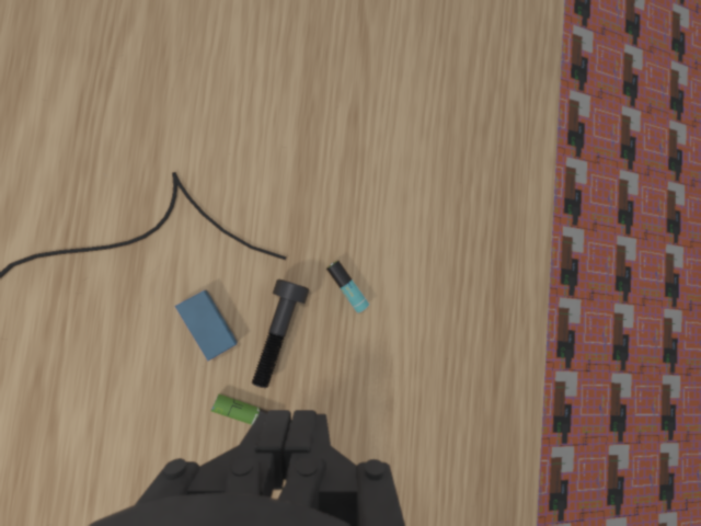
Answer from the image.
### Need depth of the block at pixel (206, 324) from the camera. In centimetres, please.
34.8 centimetres

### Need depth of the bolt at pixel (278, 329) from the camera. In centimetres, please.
35.7 centimetres

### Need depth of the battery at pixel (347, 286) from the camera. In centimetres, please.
39.0 centimetres

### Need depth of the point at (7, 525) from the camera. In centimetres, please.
31.3 centimetres

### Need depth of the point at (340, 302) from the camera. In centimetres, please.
40.5 centimetres

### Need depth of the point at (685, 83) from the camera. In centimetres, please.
192.6 centimetres

